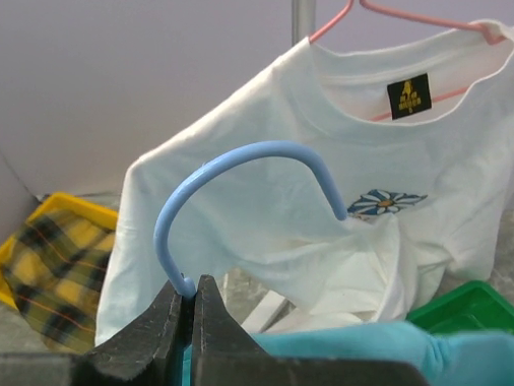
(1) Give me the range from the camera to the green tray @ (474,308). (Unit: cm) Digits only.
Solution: 56.2
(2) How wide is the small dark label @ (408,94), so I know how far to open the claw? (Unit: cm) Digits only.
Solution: 3.7
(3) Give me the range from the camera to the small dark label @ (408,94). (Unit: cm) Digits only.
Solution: 35.4
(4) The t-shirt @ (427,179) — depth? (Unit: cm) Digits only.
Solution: 45.9
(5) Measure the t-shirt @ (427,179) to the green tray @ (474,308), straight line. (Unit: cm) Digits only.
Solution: 23.4
